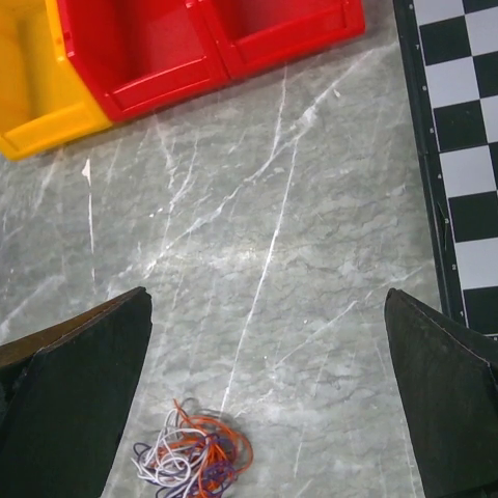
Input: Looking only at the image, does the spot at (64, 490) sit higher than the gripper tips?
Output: no
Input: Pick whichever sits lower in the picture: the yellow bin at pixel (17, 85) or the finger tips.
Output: the finger tips
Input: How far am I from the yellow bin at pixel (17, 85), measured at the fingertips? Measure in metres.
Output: 0.430
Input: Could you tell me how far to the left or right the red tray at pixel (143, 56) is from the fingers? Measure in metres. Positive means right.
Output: -0.137
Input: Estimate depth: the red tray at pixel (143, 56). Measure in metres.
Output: 0.407
